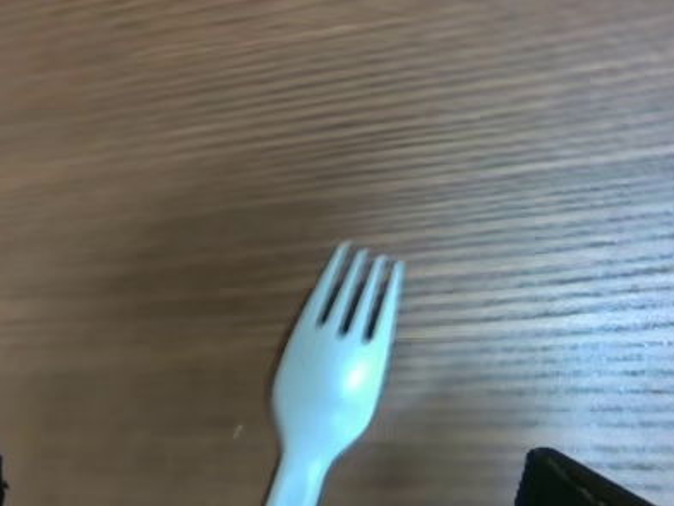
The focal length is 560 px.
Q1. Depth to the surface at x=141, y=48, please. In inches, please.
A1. Looks like 7.0 in.

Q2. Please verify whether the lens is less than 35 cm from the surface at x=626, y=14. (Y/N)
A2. Y.

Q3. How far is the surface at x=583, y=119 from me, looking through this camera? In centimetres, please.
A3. Depth: 16.0 cm.

